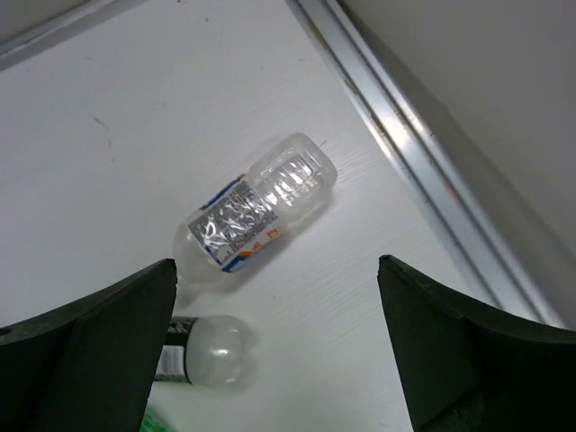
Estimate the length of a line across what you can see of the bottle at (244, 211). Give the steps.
Physical size ≈ 6.4 cm
Edge pixels: (224, 187), (269, 242)
Apparent size = √((269 − 224)² + (242 − 187)²) = 71 px
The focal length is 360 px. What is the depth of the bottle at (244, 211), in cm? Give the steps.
Depth = focal length × physical size / apparent size = 360 × 6.4 / 71 = 32.5 cm
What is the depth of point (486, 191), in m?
0.381
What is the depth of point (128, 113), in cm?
40.0
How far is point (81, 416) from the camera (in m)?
0.081
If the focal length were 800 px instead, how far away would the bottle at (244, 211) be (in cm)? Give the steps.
Depth = focal length × physical size / apparent size = 800 × 6.4 / 71 = 72.1 cm
